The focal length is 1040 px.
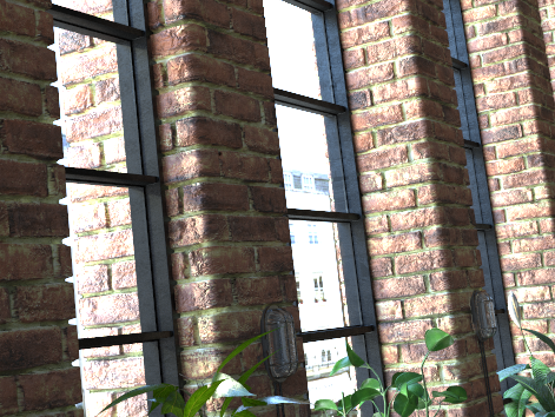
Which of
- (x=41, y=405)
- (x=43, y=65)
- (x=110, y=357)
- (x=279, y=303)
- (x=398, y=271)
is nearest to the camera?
(x=41, y=405)

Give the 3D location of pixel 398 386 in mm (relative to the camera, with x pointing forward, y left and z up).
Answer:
(2729, -315, -460)

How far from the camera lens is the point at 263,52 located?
234cm

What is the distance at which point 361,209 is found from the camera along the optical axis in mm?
3224

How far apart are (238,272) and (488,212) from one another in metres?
2.36

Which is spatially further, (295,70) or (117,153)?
(295,70)

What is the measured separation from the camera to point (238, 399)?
2.04 meters

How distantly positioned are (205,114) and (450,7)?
2530 millimetres

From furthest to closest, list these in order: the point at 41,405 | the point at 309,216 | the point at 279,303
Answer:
the point at 309,216 → the point at 279,303 → the point at 41,405

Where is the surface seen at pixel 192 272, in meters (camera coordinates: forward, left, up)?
(2.07, 0.17, -0.13)

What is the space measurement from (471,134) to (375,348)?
1.45m

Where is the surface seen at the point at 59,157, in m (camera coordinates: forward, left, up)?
(1.70, 0.36, 0.08)

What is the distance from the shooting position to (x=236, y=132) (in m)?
2.19

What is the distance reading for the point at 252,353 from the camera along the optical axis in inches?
83.2

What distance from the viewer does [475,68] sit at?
4355mm

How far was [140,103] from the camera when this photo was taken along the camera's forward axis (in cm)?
214

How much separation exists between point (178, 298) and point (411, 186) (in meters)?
1.26

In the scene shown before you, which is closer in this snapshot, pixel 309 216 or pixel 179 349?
pixel 179 349

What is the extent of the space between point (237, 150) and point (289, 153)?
782mm

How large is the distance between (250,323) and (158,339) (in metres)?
0.19

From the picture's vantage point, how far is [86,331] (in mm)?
1915

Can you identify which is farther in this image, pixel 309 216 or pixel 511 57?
pixel 511 57

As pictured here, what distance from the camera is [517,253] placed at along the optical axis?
4.23 meters
